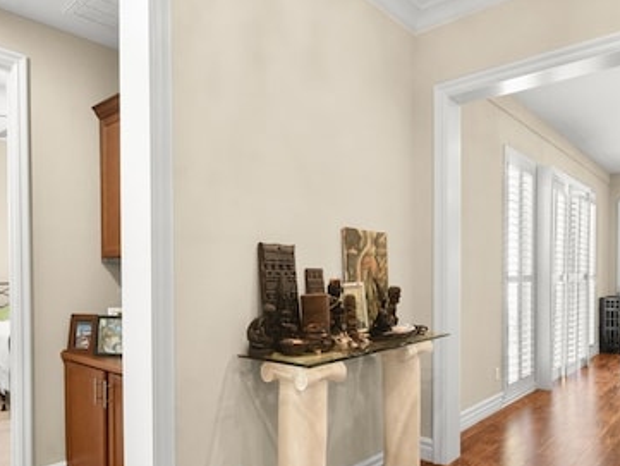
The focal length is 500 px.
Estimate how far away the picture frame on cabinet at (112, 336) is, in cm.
274.4
